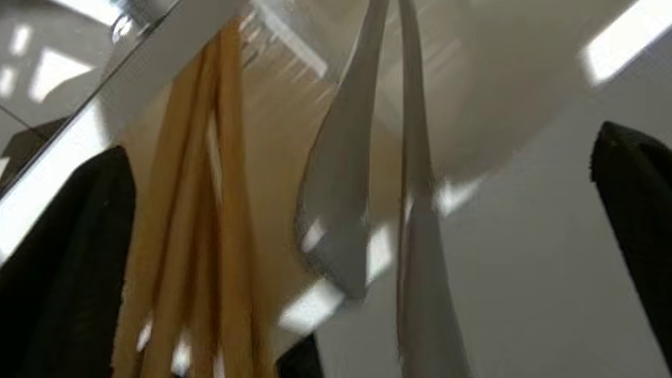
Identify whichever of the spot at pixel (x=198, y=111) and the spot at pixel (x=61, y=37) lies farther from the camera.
the spot at pixel (x=61, y=37)
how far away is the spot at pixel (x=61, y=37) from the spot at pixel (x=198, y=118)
approx. 0.600m
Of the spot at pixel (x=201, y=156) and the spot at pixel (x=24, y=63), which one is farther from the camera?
the spot at pixel (x=24, y=63)
